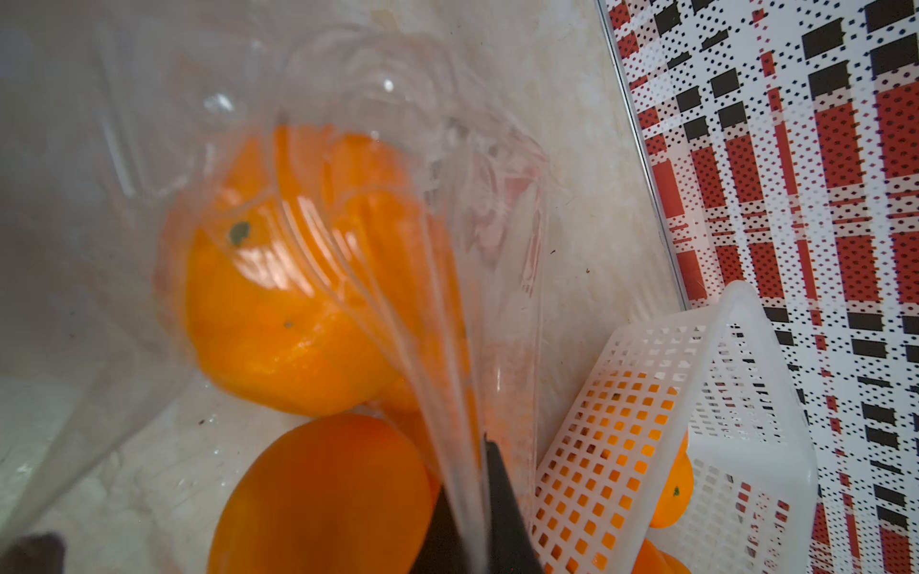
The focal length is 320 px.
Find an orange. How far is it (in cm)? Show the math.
Pixel: (678, 489)
Opposite edges: (662, 527), (690, 462)
Size in the image = √((690 − 662)² + (527 − 462)²) = 71 px
True size ≈ 5.7 cm
Distance from the camera = focal length × true size / size in the image = 320 × 5.7 / 71 = 25.7 cm
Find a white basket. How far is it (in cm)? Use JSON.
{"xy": [690, 369], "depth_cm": 20.9}
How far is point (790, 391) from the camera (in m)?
0.277
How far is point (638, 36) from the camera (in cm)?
34.9
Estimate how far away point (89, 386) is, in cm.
13.6
